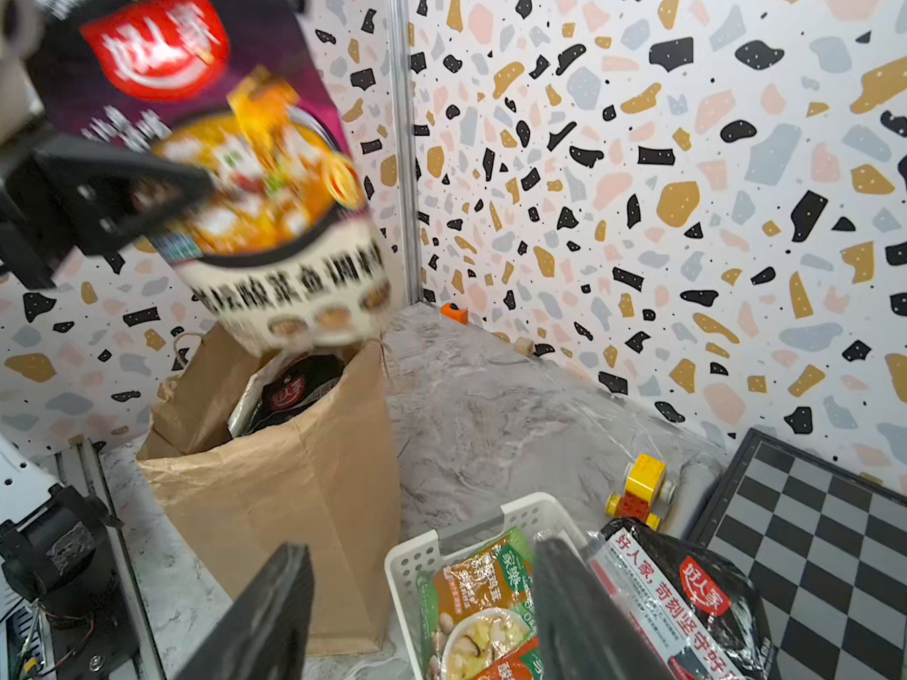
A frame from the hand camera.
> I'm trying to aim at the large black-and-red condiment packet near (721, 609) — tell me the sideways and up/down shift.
24.1 centimetres right, 28.3 centimetres down
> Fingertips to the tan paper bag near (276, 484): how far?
30.9 centimetres
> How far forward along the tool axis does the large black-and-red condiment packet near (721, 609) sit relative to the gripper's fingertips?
16.5 centimetres
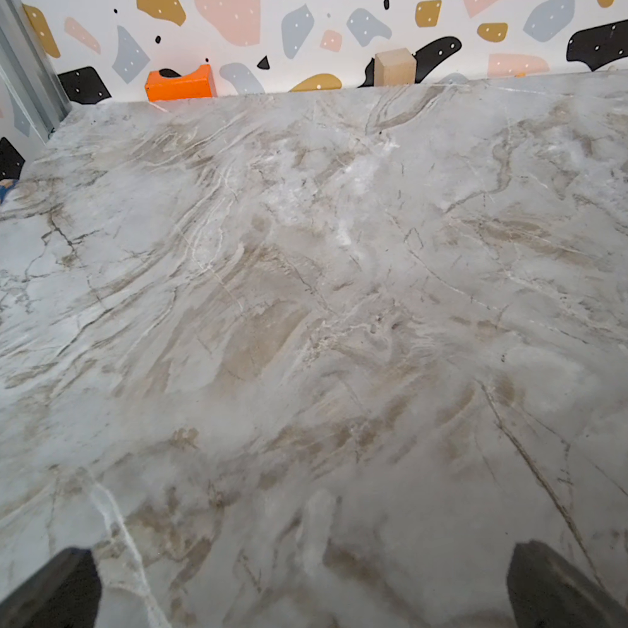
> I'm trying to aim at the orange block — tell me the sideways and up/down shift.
11.5 centimetres left, 9.7 centimetres up
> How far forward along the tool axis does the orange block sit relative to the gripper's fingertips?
37.6 centimetres
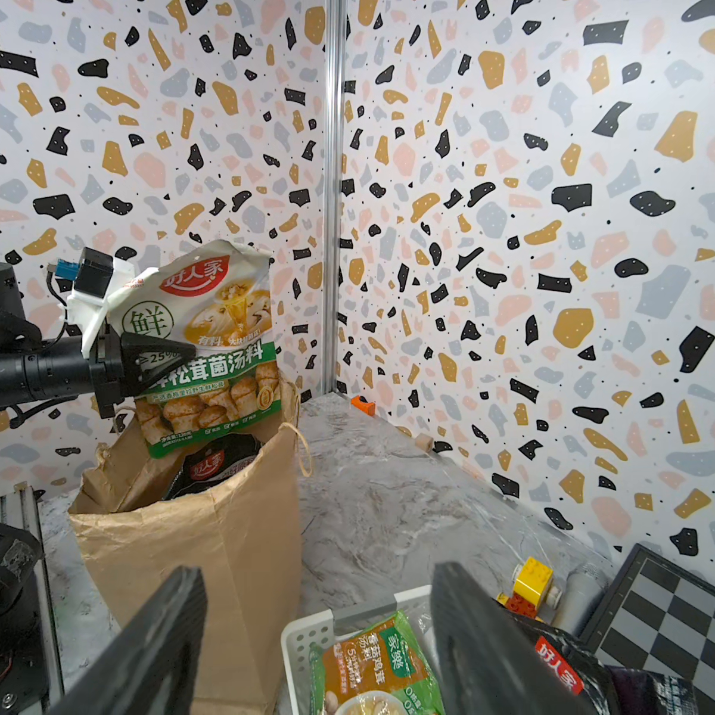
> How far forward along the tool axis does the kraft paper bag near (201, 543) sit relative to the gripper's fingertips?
18.6 centimetres
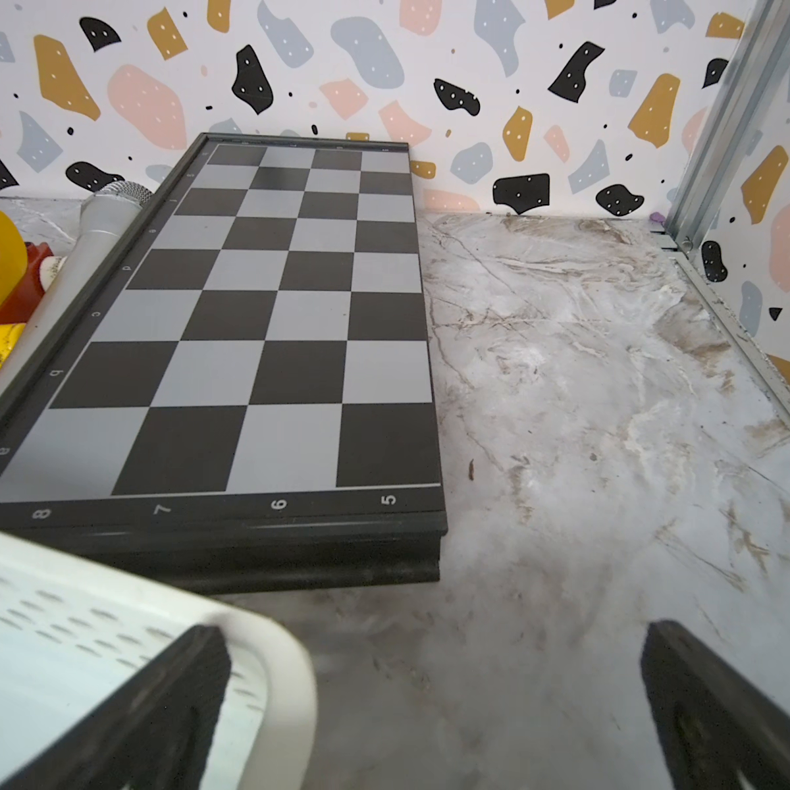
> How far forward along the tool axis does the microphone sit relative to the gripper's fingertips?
21.3 centimetres
